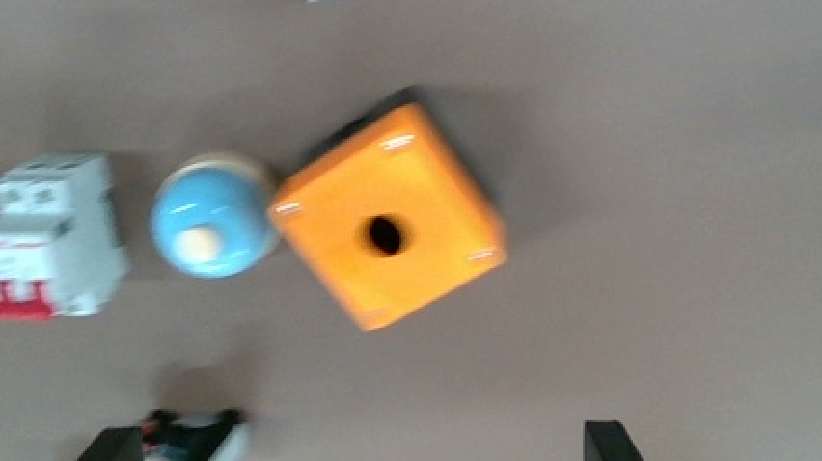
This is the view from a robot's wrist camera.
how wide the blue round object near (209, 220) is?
5.7 cm
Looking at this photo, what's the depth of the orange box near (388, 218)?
33.8 cm
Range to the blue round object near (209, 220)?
36.4 cm
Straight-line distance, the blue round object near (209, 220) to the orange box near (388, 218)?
9.2 cm
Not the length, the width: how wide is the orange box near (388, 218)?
8.2 cm
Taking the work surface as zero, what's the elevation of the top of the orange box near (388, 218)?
6.3 cm
